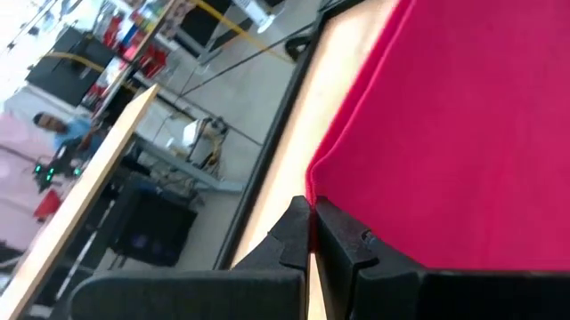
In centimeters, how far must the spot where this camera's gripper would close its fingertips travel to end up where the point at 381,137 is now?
4.4

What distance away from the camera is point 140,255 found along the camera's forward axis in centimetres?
216.1

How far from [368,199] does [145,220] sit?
95.07 inches

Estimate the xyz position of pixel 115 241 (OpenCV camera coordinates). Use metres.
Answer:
(-1.249, 0.573, 2.077)

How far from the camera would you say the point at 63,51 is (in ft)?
7.513

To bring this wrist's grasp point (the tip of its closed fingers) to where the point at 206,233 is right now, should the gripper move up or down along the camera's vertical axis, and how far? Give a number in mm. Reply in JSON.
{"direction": "down", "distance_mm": 532}

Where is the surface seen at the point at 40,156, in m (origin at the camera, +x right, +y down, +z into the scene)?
(-2.302, -0.062, 2.660)

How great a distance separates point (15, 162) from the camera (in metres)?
2.533

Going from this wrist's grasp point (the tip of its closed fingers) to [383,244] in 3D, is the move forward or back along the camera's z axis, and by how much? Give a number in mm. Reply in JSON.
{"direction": "back", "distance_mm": 42}

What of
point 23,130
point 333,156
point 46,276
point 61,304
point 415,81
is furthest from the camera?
point 23,130

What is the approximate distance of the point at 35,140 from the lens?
2661 mm

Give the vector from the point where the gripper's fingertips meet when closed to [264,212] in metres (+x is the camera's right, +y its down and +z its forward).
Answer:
(-0.045, 0.057, 0.328)

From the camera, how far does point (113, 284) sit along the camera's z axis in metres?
0.035

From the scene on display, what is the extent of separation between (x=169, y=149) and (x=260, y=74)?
4.118 ft

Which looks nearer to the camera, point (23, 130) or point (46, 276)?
point (46, 276)

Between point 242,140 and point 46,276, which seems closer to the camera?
point 46,276

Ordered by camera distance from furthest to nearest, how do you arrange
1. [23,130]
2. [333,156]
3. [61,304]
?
[23,130] → [61,304] → [333,156]

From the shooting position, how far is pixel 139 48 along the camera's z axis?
4.109 meters

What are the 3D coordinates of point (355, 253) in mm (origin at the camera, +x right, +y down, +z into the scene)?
(15, 20, 64)

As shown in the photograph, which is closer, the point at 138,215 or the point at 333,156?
the point at 333,156

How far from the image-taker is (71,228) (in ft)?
4.855

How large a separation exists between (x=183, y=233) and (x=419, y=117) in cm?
250.8

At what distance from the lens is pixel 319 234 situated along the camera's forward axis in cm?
8.9

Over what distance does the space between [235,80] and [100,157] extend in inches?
81.63

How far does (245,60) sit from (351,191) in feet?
12.818

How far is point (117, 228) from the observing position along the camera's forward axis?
210.9 centimetres

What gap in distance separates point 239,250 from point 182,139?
303.4cm
